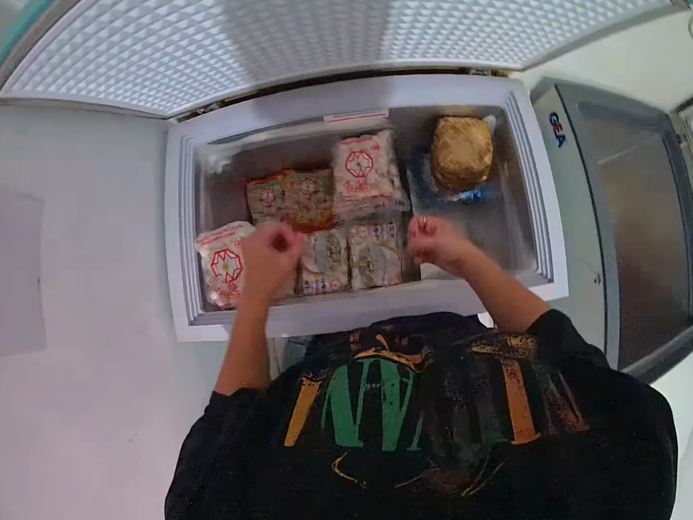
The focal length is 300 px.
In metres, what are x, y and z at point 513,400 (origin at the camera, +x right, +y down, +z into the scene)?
(0.122, 0.101, 0.178)

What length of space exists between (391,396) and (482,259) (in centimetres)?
23.7

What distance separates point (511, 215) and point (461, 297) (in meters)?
0.299

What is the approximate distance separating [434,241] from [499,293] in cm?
11.3

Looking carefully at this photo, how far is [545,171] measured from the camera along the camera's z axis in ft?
1.750

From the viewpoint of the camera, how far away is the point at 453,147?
0.644m

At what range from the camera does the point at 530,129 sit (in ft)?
1.787

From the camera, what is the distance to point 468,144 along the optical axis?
0.632 m

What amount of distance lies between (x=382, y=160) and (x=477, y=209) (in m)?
0.441

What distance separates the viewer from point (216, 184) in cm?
101.2

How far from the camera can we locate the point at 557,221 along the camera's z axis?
529 mm

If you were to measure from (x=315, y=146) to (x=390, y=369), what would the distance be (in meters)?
0.819

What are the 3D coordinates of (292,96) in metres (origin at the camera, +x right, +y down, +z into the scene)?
(-0.125, -0.379, 0.617)

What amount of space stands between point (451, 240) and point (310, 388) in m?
0.267

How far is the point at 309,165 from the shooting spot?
920 millimetres

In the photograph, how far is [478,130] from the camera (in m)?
0.627

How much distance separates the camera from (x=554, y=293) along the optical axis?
21.23 inches

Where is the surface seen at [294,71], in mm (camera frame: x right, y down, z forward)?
(-104, -376, 509)
